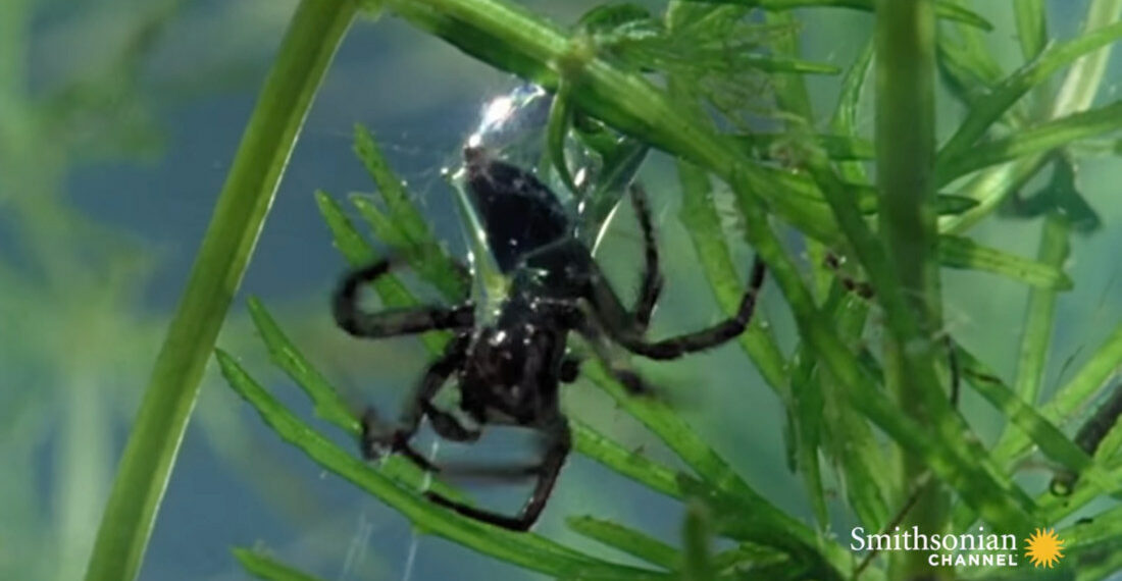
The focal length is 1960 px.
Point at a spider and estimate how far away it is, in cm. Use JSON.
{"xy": [522, 328], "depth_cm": 8.7}
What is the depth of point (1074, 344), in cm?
10.3
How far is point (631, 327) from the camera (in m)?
0.086
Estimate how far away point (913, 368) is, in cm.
6.3
